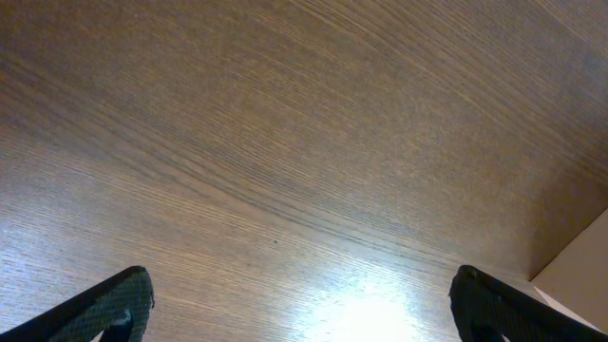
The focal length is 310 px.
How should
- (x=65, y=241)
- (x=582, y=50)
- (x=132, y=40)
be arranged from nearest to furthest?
(x=132, y=40) → (x=65, y=241) → (x=582, y=50)

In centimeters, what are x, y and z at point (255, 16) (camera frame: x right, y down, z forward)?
(-3.8, -11.6, 22.9)

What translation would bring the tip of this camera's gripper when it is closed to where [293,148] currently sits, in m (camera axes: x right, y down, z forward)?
(-0.009, -0.053, 0.166)

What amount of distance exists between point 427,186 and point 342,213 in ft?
0.288

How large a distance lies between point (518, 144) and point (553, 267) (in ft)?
0.553

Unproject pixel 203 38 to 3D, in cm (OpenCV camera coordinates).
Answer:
(-7.5, -9.8, 22.6)

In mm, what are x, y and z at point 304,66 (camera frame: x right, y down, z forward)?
(-1, -84, 245)

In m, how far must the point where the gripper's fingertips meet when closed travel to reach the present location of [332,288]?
0.229

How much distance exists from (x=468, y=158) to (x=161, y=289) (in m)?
0.311

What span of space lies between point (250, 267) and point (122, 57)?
0.649ft

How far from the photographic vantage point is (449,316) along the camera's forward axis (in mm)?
352

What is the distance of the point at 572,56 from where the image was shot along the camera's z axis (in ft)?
0.971

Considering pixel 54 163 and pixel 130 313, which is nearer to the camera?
pixel 130 313

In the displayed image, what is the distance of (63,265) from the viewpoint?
24.7 centimetres

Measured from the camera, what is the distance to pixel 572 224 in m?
0.354

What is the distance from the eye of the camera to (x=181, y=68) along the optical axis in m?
0.228

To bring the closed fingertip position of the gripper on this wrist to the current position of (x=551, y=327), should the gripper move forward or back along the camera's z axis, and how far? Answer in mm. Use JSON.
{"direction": "back", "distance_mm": 36}

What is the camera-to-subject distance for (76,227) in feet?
0.793

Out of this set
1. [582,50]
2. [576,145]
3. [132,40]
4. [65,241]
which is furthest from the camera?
[576,145]

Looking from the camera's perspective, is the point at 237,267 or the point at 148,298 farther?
the point at 237,267

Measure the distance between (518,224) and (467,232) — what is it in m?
0.064

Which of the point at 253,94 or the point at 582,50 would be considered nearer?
the point at 253,94

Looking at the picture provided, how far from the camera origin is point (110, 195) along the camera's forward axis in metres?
0.241

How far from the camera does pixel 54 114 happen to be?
0.218 meters

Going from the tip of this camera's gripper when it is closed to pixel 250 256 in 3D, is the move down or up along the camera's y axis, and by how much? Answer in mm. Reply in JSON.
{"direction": "down", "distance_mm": 43}

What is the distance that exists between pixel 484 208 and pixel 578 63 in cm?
16.7

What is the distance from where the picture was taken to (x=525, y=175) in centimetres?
32.2
